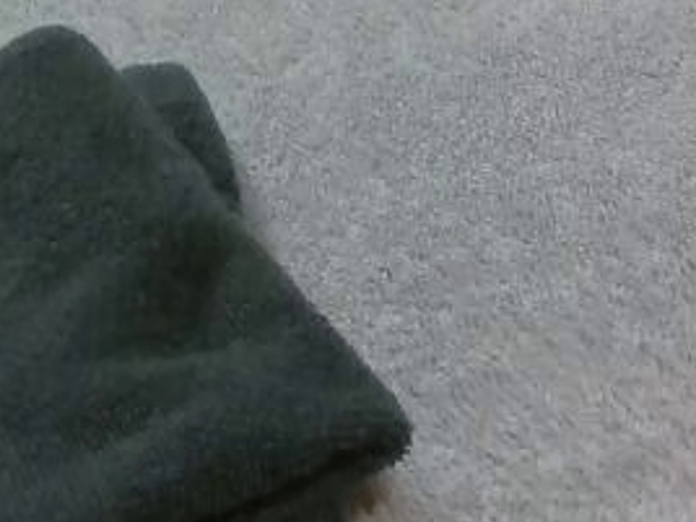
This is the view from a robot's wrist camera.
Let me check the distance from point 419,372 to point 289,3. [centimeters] 14.4 centimeters.
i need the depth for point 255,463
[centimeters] 32.5 centimeters.
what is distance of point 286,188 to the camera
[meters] 0.432 meters.
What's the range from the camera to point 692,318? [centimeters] 39.0 centimeters.
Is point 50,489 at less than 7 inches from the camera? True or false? False.
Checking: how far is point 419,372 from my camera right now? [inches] 15.3 inches.
